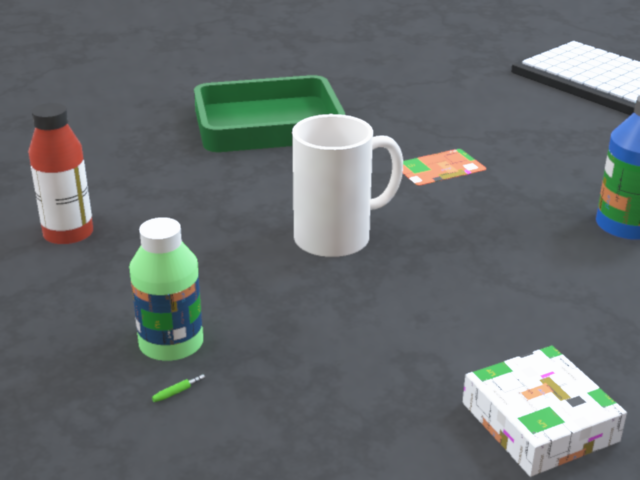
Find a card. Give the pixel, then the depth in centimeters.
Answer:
[440,167], 103.2 centimeters

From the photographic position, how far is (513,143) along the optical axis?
1.084m

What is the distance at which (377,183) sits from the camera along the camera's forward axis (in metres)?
1.003

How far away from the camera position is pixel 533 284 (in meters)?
0.846

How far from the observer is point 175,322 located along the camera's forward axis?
738 mm

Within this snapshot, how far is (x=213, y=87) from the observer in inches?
45.50

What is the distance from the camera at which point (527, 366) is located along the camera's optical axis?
0.706 meters

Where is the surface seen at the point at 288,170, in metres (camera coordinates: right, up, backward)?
(-0.034, 0.074, -1.027)

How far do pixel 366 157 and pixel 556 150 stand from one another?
12.40 inches

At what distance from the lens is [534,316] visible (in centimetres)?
80.6

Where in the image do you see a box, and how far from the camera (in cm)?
(543,409), 66.6 cm

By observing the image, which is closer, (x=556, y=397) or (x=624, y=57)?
(x=556, y=397)

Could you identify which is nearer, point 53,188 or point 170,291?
point 170,291

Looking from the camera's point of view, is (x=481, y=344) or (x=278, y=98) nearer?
(x=481, y=344)

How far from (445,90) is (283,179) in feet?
1.011

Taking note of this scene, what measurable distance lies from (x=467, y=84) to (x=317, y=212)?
44.8 cm

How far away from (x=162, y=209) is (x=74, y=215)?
0.097 m

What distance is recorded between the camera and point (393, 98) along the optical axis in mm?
1190

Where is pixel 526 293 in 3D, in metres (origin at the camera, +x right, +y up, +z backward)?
(0.179, -0.046, -0.834)
